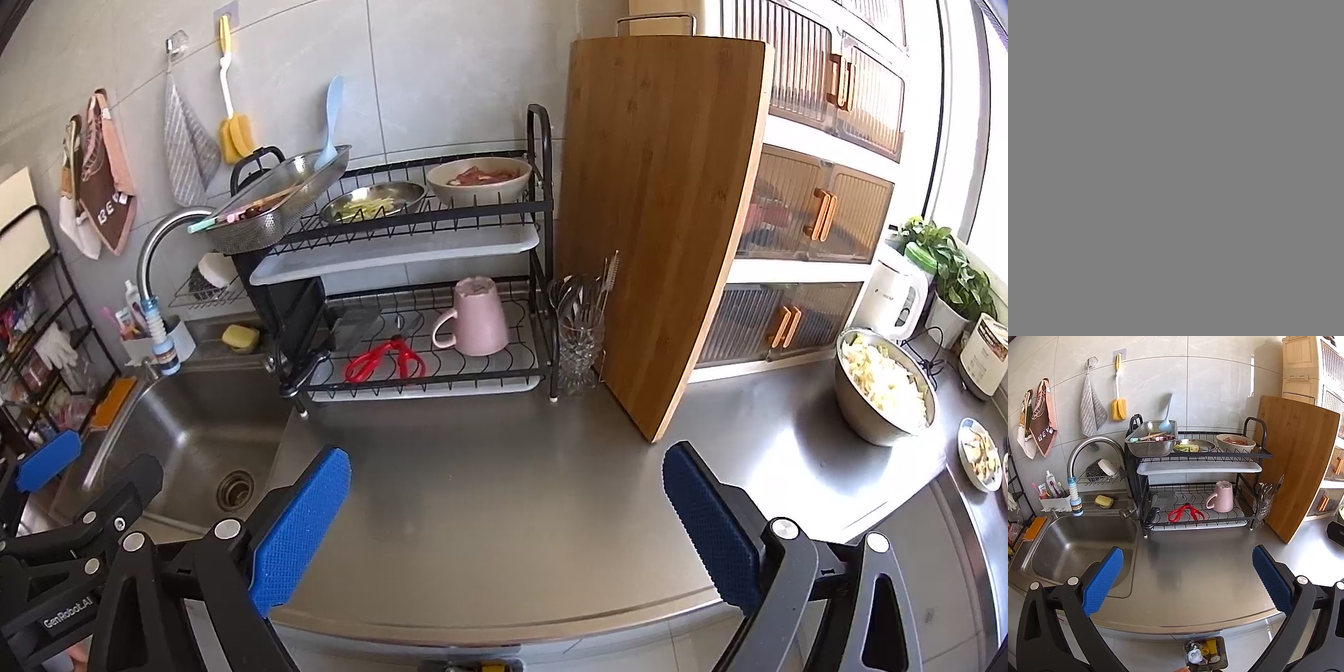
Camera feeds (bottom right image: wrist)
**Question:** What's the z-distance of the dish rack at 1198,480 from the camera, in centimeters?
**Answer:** That's 71.7 centimeters.

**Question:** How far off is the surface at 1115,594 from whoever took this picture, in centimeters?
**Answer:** Somewhere near 38.7 centimeters.

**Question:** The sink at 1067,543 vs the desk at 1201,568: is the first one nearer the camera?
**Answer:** no

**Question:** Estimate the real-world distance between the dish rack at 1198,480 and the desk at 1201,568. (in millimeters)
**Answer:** I get 402 millimeters.

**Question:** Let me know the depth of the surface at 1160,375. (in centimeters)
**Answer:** 44.4 centimeters or so.

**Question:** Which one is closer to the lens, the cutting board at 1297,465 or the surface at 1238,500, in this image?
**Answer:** That's the cutting board at 1297,465.

